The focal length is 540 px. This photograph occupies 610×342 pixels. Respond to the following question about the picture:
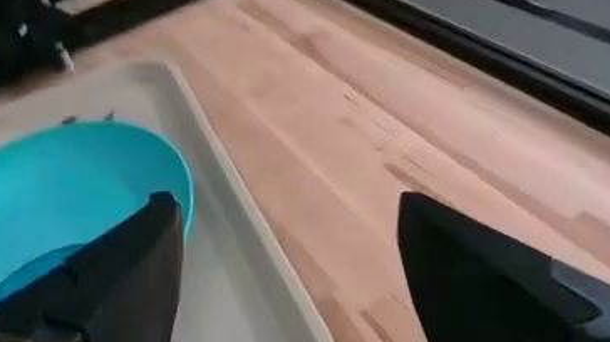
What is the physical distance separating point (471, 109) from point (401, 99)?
59mm

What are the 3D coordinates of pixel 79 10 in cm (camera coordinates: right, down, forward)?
(-31.6, -22.4, 72.5)

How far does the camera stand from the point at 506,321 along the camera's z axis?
76 millimetres

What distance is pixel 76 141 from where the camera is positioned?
1.529 ft

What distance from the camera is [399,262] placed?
14.49 inches

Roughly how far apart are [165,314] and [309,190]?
13.25 inches

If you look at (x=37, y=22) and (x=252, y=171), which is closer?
(x=252, y=171)

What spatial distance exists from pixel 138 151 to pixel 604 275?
0.34 m

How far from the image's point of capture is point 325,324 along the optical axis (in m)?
0.34

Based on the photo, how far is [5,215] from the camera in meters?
0.44

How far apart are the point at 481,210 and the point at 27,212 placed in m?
0.35

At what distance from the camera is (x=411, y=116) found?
1.544 ft

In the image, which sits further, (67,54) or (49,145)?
(67,54)

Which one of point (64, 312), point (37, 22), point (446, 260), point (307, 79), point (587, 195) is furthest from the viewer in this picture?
point (37, 22)

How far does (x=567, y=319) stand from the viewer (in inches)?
2.59

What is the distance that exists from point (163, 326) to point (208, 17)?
621 mm

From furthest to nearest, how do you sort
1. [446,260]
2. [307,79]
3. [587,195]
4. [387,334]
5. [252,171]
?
[307,79] > [252,171] > [587,195] > [387,334] > [446,260]

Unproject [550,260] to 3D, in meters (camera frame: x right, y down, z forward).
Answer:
(0.034, 0.012, 0.082)

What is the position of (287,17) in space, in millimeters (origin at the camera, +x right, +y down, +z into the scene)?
(-21, -179, 630)

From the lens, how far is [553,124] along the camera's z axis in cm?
44.0

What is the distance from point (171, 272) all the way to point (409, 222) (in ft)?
0.15

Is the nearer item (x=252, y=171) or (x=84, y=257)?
(x=84, y=257)

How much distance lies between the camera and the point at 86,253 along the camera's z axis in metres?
0.08
